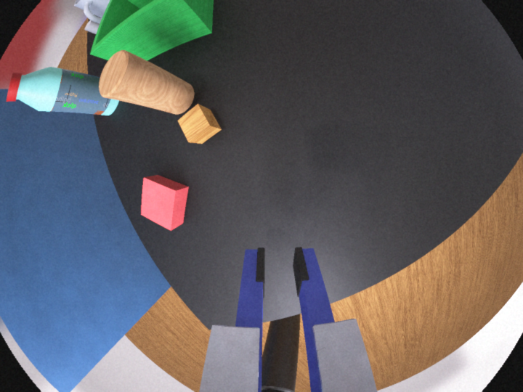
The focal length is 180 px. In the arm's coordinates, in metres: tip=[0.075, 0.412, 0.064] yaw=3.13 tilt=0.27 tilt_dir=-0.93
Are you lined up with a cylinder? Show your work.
Cylinder: pixel (144, 84)
Spot straight below the gripper: (283, 236)
Error right in the picture ≈ -0.090 m
Error up in the picture ≈ 0.129 m
Picture right, in the arm's axes = (cos(yaw), sin(yaw)) = (cos(3.13), sin(3.13)) = (-1.000, 0.012)
Picture up, in the arm's axes = (-sin(yaw), cos(yaw)) = (-0.012, -1.000)
Move = error right · picture right + error up · picture up = -0.090 · (-1.000, 0.012) + 0.129 · (-0.012, -1.000) = (0.088, -0.130) m
Goal = tip + move = (0.075, 0.412) + (0.088, -0.130) = (0.163, 0.282) m
Length of the move = √(0.088² + (-0.130)²) = 0.157 m
Lined up (within 0.02 m)? 0.157 ≥ 0.02, so no
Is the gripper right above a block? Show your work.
Block: pixel (163, 201)
Spot straight below the gripper: (283, 236)
Error right in the picture ≈ -0.111 m
Error up in the picture ≈ 0.034 m
Picture right, in the arm's axes = (cos(yaw), sin(yaw)) = (cos(3.13), sin(3.13)) = (-1.000, 0.012)
Picture up, in the arm's axes = (-sin(yaw), cos(yaw)) = (-0.012, -1.000)
Move = error right · picture right + error up · picture up = -0.111 · (-1.000, 0.012) + 0.034 · (-0.012, -1.000) = (0.111, -0.035) m
Goal = tip + move = (0.075, 0.412) + (0.111, -0.035) = (0.186, 0.377) m
Length of the move = √(0.111² + (-0.035)²) = 0.116 m
Lined up (within 0.02 m)? 0.116 ≥ 0.02, so no
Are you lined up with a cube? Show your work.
Cube: pixel (199, 124)
Spot straight below the gripper: (283, 236)
Error right in the picture ≈ -0.067 m
Error up in the picture ≈ 0.101 m
Picture right, in the arm's axes = (cos(yaw), sin(yaw)) = (cos(3.13), sin(3.13)) = (-1.000, 0.012)
Picture up, in the arm's axes = (-sin(yaw), cos(yaw)) = (-0.012, -1.000)
Move = error right · picture right + error up · picture up = -0.067 · (-1.000, 0.012) + 0.101 · (-0.012, -1.000) = (0.066, -0.102) m
Goal = tip + move = (0.075, 0.412) + (0.066, -0.102) = (0.141, 0.310) m
Length of the move = √(0.066² + (-0.102)²) = 0.121 m
Lined up (within 0.02 m)? 0.121 ≥ 0.02, so no
